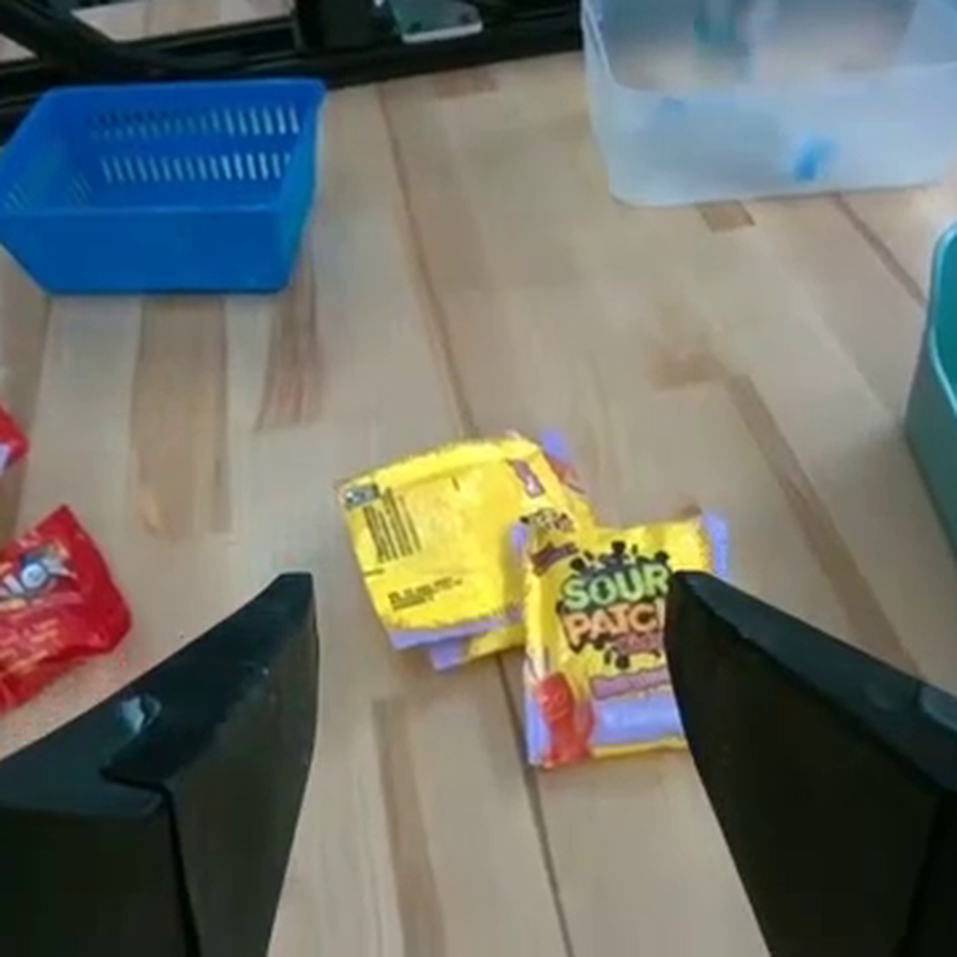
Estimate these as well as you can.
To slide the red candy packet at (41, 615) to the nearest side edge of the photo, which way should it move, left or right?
Left.
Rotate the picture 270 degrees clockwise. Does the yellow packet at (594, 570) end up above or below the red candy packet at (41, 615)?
Above.
